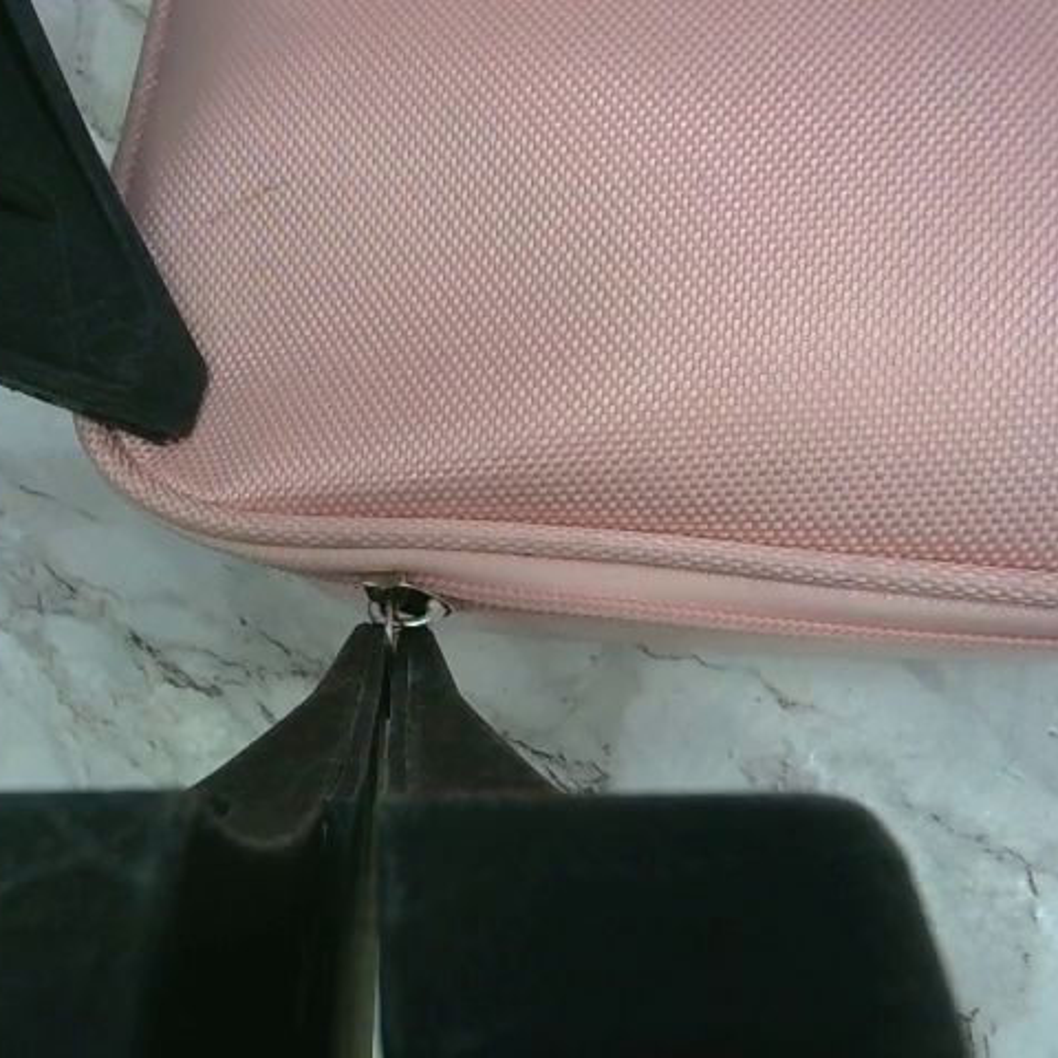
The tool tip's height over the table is 6.3 cm.
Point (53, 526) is 0.0 cm above the table.
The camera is 21.0 cm above the table.
